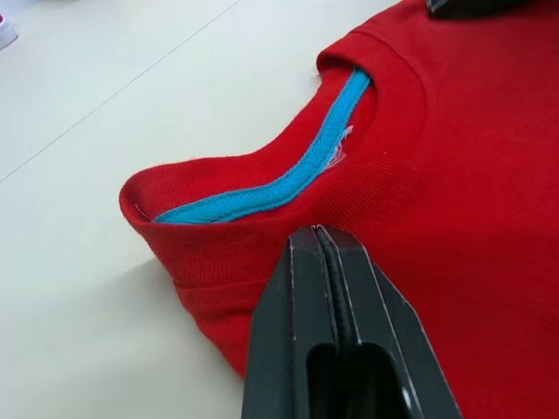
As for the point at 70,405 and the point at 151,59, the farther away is the point at 151,59.
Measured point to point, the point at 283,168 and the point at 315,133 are 0.8 inches apart.
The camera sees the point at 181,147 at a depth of 6.3 inches.
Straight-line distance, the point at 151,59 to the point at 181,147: 4.7 inches.
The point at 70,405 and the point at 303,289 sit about 3.2 inches from each other.
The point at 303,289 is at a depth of 2.5 inches.
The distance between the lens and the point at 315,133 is 5.2 inches.
